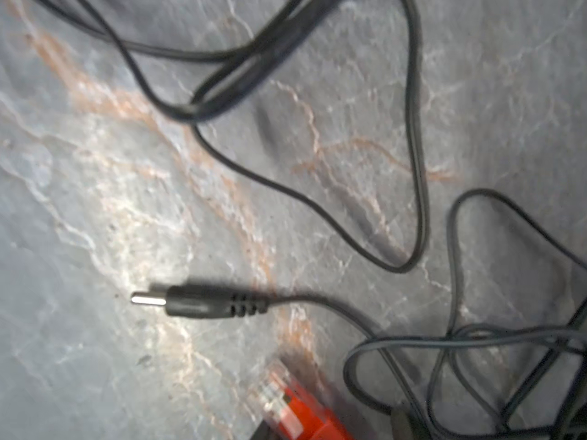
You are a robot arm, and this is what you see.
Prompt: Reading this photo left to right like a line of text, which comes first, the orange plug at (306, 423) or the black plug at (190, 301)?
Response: the black plug

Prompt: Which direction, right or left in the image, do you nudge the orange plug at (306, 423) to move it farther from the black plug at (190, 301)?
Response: right

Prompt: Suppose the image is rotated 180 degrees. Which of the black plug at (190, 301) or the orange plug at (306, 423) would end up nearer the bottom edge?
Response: the black plug

